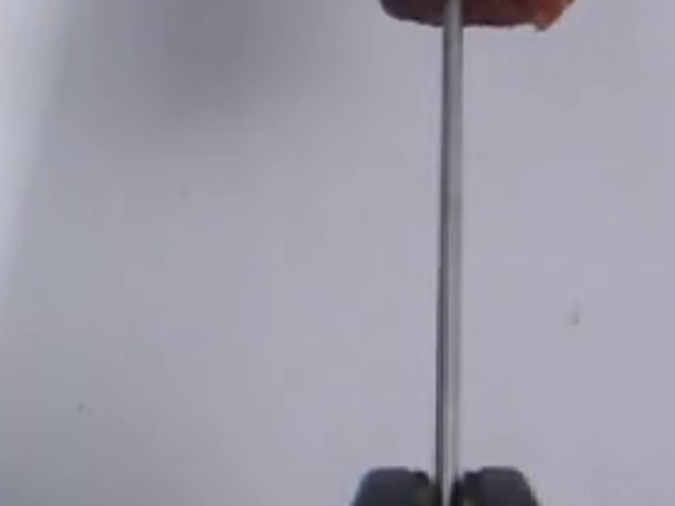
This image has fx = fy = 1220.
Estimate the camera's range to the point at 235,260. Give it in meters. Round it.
Around 0.22 meters.
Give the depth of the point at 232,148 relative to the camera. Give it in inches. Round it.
Around 9 inches.
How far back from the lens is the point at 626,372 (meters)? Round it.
Roughly 0.18 meters from the viewpoint.
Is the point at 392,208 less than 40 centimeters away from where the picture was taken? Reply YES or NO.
YES
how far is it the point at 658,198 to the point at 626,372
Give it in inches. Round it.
I get 1 inch.
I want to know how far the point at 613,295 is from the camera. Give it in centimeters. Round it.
Approximately 19 centimeters.
